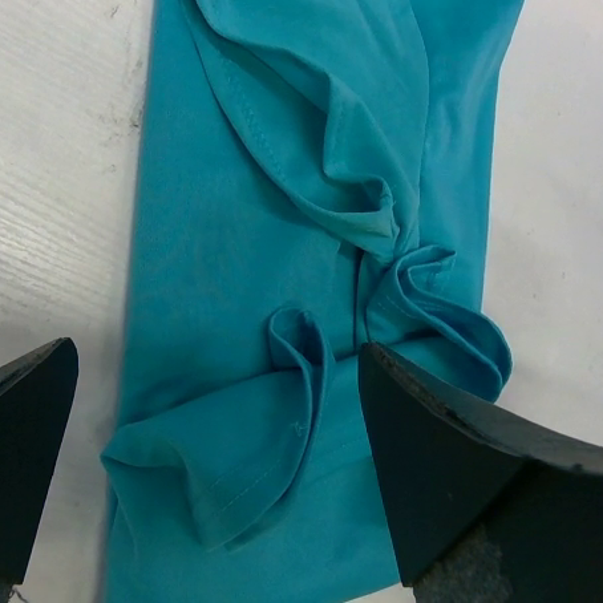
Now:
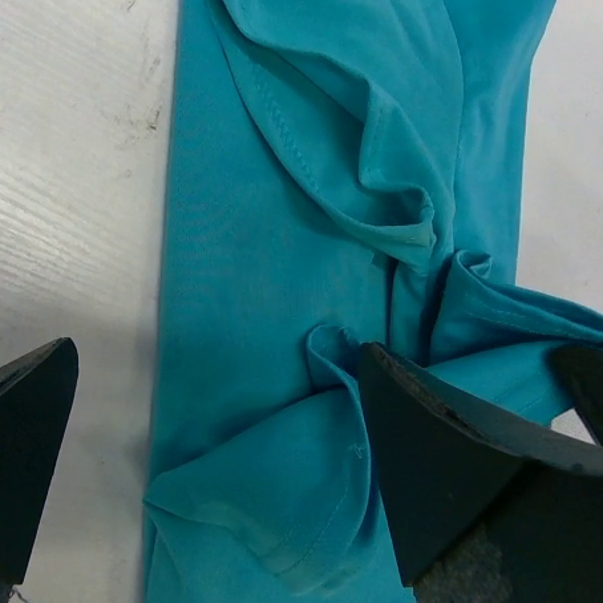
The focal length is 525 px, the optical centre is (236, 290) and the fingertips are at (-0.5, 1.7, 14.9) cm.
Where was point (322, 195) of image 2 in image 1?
[287, 183]
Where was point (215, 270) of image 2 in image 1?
[189, 256]
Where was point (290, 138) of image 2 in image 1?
[258, 129]
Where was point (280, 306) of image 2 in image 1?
[246, 289]
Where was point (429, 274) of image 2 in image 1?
[392, 264]
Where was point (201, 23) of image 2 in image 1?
[174, 19]
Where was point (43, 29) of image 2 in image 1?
[31, 35]
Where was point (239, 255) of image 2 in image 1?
[208, 240]
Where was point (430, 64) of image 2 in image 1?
[397, 65]
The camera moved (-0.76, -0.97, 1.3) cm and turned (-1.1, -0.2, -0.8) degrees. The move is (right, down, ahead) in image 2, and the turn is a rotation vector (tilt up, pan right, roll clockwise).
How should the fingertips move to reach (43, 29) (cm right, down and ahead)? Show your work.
Match in image 1: (31, 35)
Lens distortion: small
With the camera's turn undone = (31, 35) rotated by (1.1, 0.2, 0.8) degrees = (35, 20)
Disparity in y = 20 - 29 = -9 px, too small to triangulate
Depth by eye ≈ 17.8 cm
Right of the camera ≈ -6.6 cm
Down from the camera ≈ -9.0 cm
From the fingertips = (right, down, depth) - fingertips = (-6.6, -9.0, 17.8) - (-0.5, 1.7, 14.9) = (-6.1, -10.7, 2.9) cm
Would the fingertips close on that exact spot? no
